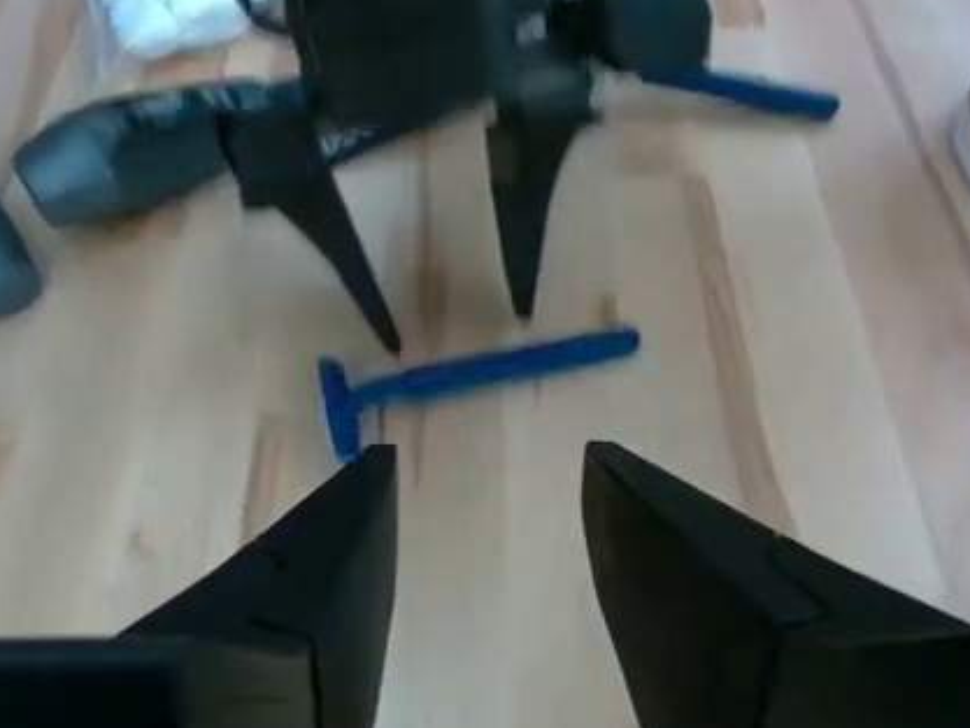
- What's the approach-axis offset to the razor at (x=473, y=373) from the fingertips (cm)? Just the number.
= 15.6
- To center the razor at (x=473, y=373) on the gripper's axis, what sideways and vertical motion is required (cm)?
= 0.3 to the right and 4.6 down
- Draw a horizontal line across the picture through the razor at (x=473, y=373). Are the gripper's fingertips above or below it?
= below
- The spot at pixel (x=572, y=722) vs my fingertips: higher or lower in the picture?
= lower
